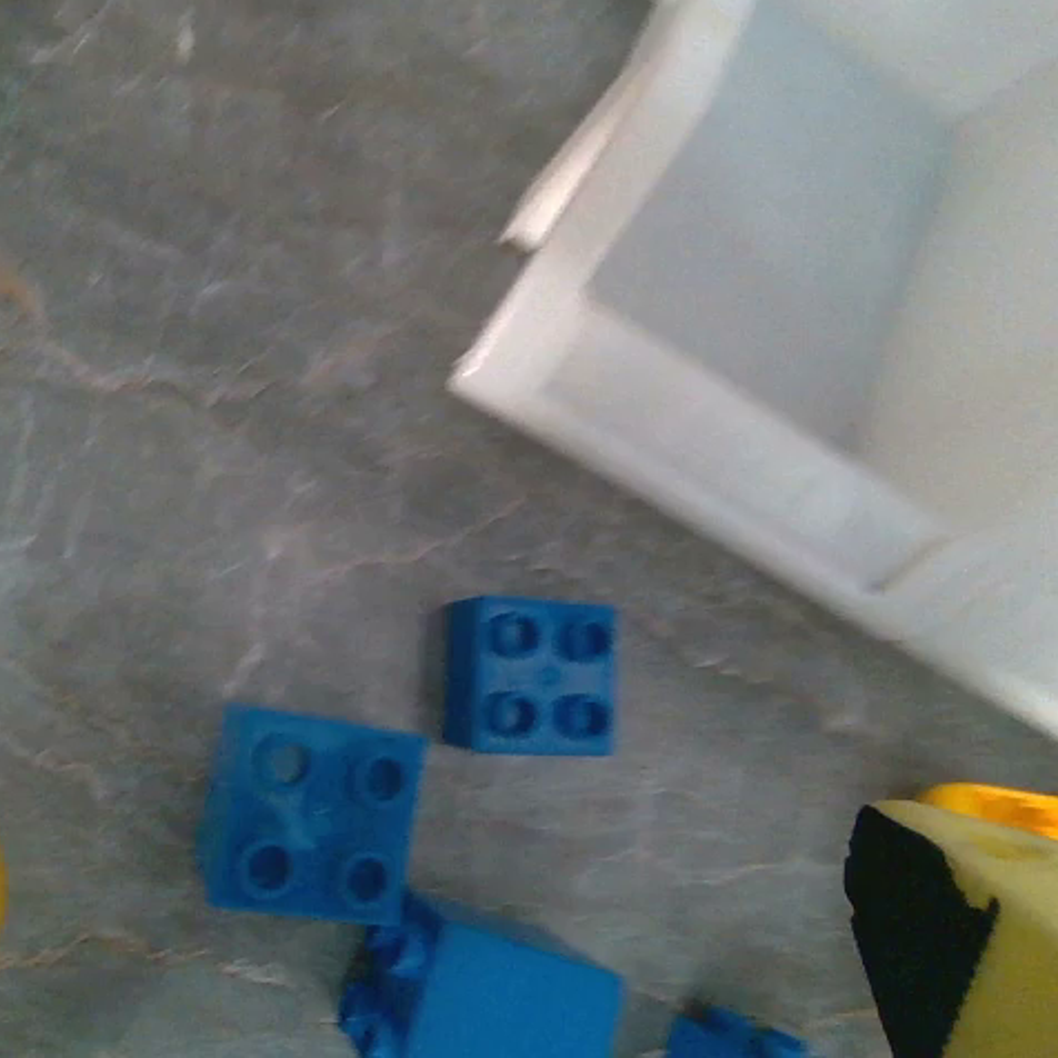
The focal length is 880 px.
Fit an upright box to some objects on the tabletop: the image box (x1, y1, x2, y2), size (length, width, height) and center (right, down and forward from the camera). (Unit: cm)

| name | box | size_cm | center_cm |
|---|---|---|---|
| blue toy block | [445, 596, 616, 756] | [3.4, 3.1, 2.3] | [-0.1, 3.2, 19.0] |

